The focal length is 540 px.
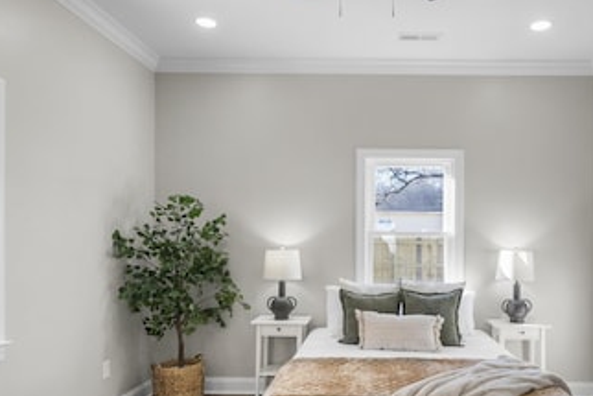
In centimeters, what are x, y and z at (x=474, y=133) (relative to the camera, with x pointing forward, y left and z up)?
(461, -156, 56)

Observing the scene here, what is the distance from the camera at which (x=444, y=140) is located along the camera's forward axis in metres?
4.65

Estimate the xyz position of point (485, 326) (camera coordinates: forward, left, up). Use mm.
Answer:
(4429, -1646, -1121)

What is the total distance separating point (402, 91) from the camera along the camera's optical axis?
4.75 meters

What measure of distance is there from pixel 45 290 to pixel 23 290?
0.65ft

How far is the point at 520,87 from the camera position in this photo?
15.0 feet

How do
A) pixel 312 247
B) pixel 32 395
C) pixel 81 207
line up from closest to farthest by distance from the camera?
pixel 32 395, pixel 81 207, pixel 312 247

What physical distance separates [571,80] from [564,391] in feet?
10.1

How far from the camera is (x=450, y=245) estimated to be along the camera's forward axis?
15.0 feet

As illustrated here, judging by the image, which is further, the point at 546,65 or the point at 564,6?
the point at 546,65

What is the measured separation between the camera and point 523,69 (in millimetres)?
4528

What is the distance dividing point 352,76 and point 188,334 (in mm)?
2588

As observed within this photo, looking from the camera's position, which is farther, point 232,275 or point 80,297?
point 232,275

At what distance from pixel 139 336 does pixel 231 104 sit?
212 cm

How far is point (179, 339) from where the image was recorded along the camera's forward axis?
14.7 feet

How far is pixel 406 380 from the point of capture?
272cm

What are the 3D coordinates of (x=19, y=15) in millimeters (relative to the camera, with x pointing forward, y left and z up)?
(3414, 1469, 972)

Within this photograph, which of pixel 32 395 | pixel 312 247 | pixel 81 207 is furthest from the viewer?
pixel 312 247

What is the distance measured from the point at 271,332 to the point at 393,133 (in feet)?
6.52

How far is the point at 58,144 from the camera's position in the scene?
3.69 metres

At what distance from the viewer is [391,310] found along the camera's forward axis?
3.94m

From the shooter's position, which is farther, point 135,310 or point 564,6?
point 135,310

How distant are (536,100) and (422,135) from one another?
104cm
